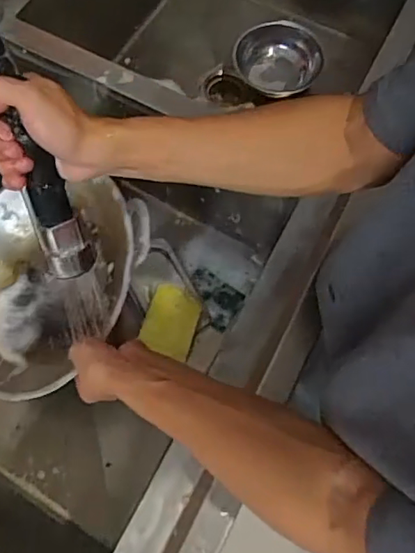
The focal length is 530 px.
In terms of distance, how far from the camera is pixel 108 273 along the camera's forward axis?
0.71 m

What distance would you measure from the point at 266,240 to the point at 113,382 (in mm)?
480

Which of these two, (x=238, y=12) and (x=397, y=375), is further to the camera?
(x=238, y=12)

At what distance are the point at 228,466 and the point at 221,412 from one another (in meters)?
0.04

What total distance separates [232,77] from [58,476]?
31.63 inches

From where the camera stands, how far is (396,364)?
0.36m

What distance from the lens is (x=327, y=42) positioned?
1.12 meters

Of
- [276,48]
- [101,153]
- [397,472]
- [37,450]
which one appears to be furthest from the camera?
[276,48]

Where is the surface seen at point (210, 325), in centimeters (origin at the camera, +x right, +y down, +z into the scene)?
(0.2, 7.3, 91.7)

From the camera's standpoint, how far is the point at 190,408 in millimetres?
486

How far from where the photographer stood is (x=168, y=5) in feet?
3.58

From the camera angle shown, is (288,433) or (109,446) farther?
(109,446)

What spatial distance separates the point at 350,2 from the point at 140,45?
1.526ft

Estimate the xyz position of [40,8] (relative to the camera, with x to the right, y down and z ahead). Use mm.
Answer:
(-363, -580, 1048)

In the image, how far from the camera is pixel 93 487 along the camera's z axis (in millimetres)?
865

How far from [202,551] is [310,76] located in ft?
2.69

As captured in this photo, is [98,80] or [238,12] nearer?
[98,80]

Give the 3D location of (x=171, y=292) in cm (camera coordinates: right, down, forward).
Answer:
(-6.2, 1.9, 90.5)

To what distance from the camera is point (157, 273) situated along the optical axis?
36.40 inches

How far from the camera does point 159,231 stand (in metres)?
0.97

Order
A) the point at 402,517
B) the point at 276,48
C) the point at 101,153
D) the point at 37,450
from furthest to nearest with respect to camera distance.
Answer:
the point at 276,48, the point at 37,450, the point at 101,153, the point at 402,517

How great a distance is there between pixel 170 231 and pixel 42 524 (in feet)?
1.59

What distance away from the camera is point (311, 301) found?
59.3 cm
